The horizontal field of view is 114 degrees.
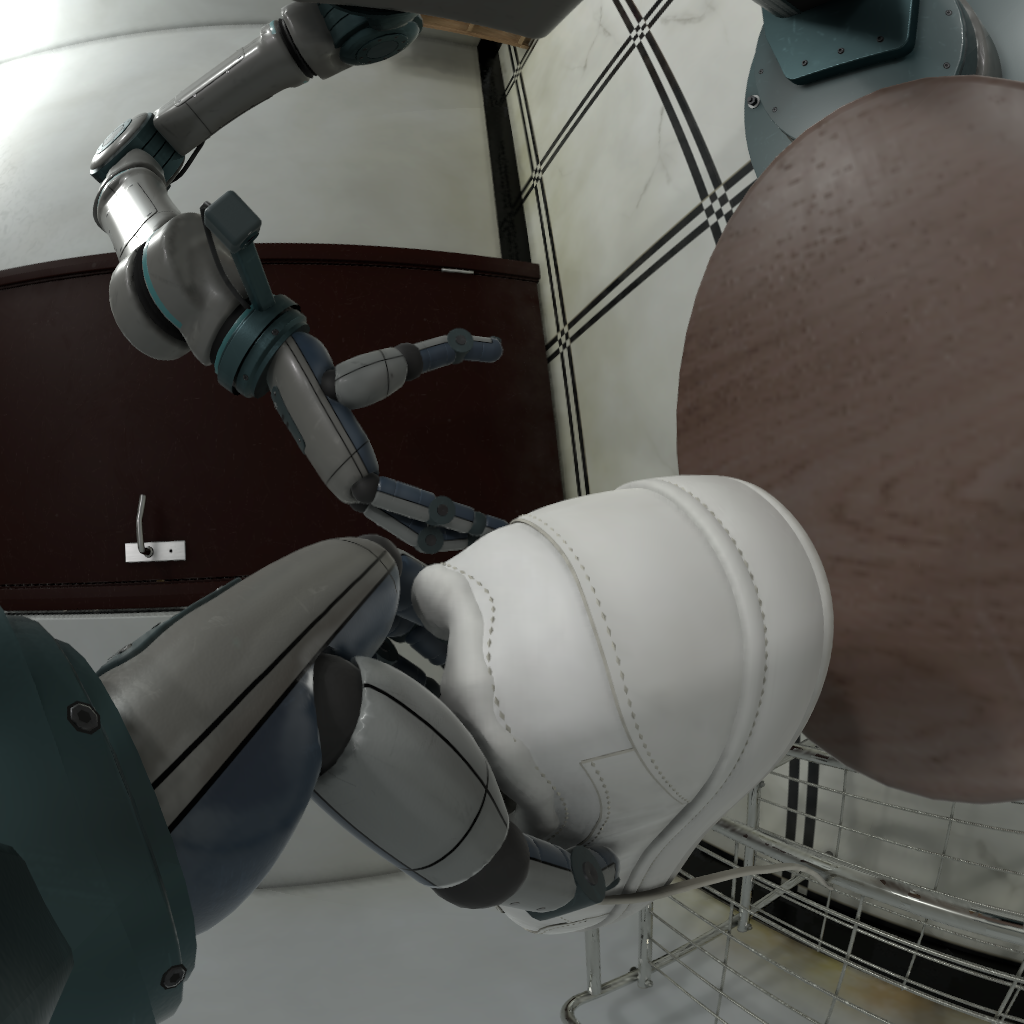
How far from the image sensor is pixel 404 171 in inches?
52.50

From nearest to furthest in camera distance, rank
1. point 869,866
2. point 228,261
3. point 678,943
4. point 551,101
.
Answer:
point 228,261, point 869,866, point 678,943, point 551,101

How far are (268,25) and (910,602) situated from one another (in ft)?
2.192

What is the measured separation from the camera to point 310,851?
820 mm

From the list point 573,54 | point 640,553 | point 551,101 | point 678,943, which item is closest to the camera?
point 640,553

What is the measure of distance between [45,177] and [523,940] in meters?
2.283

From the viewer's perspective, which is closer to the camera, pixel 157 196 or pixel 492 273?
pixel 157 196

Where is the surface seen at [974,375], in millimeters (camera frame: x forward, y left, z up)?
(121, -158, 47)

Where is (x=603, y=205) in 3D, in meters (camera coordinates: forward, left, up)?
(1.064, -0.217, 0.728)

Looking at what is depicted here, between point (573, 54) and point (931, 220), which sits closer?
point (931, 220)

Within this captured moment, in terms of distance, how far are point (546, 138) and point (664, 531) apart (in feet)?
5.389

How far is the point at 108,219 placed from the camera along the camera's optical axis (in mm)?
284

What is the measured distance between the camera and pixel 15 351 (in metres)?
0.822

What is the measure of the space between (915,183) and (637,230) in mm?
970

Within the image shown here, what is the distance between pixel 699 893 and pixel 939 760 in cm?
82.0

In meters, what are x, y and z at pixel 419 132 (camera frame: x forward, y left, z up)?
(1.376, 0.308, 1.265)

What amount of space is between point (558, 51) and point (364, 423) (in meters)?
1.326

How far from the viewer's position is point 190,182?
1075mm

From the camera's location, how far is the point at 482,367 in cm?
129.4

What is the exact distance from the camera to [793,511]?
0.673 ft

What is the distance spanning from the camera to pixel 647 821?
0.378ft

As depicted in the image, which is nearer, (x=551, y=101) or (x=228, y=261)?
(x=228, y=261)

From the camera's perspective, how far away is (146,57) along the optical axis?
1.016 metres
